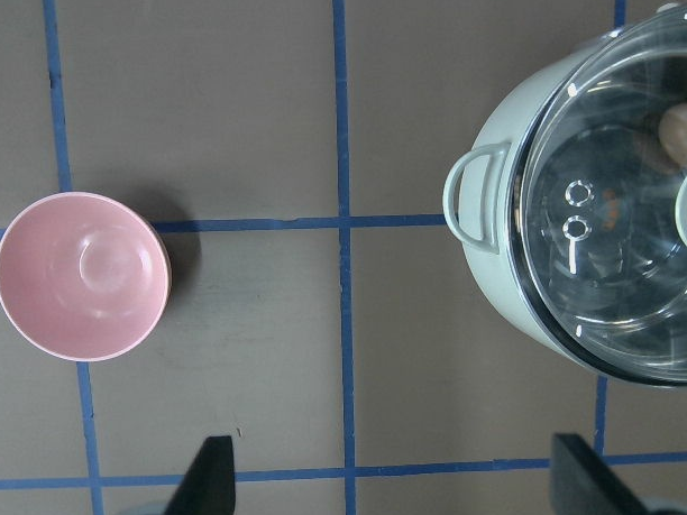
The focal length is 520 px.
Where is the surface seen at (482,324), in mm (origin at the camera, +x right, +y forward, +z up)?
(127, 476, -62)

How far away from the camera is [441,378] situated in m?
0.482

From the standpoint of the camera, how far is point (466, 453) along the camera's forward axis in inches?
19.40

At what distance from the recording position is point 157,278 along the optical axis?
441mm

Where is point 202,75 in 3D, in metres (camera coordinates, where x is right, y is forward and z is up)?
(-0.119, 0.442, 0.154)

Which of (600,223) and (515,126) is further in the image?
(600,223)

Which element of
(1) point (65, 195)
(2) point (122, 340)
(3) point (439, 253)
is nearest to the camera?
(1) point (65, 195)

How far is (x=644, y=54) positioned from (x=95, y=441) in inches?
21.40

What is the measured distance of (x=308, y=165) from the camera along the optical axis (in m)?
0.454

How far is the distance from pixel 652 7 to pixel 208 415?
0.535 m

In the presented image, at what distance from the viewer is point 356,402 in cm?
48.4

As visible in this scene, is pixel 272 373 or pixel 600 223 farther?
pixel 272 373

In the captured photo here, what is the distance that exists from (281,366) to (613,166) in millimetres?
332

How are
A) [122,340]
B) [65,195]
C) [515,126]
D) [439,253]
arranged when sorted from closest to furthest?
[515,126], [65,195], [122,340], [439,253]

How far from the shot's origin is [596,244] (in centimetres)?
42.2

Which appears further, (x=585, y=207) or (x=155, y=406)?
(x=155, y=406)

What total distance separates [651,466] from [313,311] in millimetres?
361

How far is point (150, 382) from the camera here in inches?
18.85

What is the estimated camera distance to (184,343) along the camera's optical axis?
0.474 m

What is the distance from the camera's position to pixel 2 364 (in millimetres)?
475

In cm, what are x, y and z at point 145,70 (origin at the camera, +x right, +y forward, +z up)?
(-16.8, 44.1, 15.9)

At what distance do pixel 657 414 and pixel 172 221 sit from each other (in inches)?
19.16

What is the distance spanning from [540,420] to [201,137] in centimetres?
40.4
